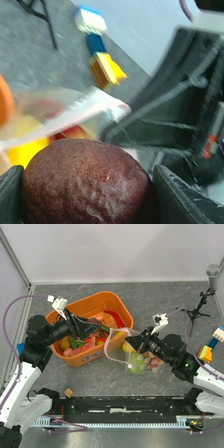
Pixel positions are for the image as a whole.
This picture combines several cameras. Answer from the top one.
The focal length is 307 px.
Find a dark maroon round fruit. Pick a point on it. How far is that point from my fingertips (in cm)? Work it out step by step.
Where the fingertips would meet: at (89, 170), depth ~ 14.9 cm
Dark maroon round fruit: at (88, 198), depth ~ 11.1 cm
Ahead = object depth - fingertip depth = 11.1 - 14.9 = -3.8 cm
Right of the fingertips ~ 0.0 cm
Down from the fingertips ~ 0.6 cm
Total distance = sqrt(ahead**2 + right**2 + down**2) = sqrt((-3.8)**2 + 0.0**2 + 0.6**2) = 3.8 cm
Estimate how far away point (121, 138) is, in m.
0.241
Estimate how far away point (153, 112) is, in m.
0.244
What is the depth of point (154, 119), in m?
0.248
